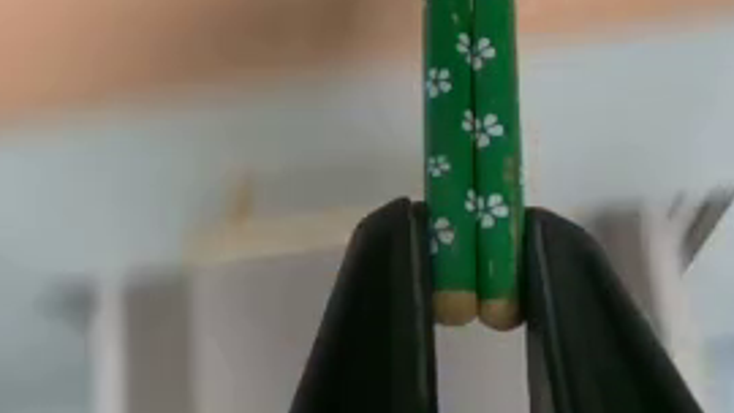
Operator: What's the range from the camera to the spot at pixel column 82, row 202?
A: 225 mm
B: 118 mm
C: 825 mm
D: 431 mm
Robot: D: 431 mm
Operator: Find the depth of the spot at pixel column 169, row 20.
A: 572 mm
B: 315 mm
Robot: B: 315 mm
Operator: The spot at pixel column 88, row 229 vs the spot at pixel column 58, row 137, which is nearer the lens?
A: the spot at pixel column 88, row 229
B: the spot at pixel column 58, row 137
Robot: B: the spot at pixel column 58, row 137
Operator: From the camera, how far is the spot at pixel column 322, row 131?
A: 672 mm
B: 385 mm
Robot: B: 385 mm
